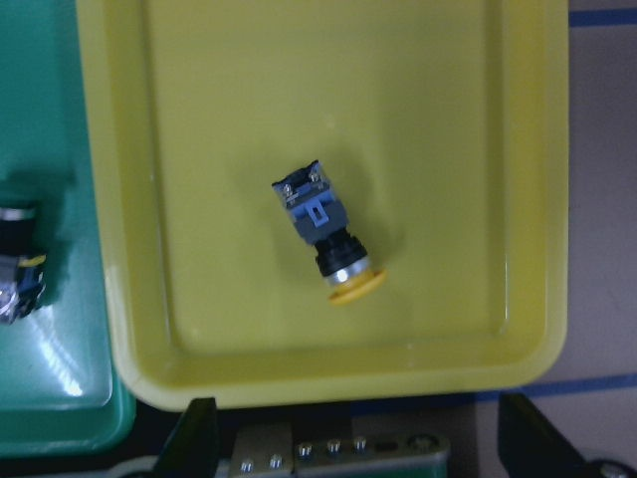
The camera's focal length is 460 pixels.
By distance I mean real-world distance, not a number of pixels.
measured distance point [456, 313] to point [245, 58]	21.8 centimetres
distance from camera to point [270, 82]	29.5 centimetres
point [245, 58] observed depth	29.3 centimetres
